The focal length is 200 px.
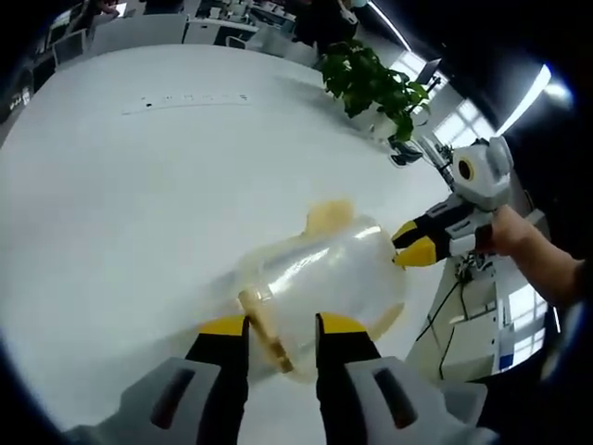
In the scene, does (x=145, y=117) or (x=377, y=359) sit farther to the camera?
(x=145, y=117)

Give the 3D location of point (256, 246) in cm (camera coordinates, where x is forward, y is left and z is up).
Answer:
(21.1, 3.9, -2.5)

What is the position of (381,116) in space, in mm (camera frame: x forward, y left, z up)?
(495, -276, 330)

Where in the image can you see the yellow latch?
(262, 324)

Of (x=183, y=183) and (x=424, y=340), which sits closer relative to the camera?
(x=183, y=183)

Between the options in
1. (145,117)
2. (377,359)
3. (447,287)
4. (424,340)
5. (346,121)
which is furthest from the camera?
(447,287)

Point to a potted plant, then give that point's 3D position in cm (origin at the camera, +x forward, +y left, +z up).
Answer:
[371,83], at (39.7, -21.3, 37.5)

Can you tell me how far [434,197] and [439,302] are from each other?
187.6 centimetres

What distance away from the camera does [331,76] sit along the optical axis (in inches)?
17.92

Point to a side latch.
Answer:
(329, 215)

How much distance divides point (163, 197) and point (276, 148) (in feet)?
0.655

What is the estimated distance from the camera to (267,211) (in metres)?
0.241

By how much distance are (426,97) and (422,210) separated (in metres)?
0.369

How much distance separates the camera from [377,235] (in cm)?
21.3

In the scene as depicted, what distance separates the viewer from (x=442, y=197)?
2.670 ft

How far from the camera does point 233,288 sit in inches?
6.97

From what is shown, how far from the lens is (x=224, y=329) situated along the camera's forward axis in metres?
0.085

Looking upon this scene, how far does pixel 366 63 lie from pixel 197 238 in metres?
0.571

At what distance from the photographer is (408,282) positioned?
0.314m

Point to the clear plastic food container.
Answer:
[324, 273]

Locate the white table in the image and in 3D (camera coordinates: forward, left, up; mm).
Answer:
[139,185], at (173, 176, 43)

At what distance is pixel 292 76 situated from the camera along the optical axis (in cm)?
61.1
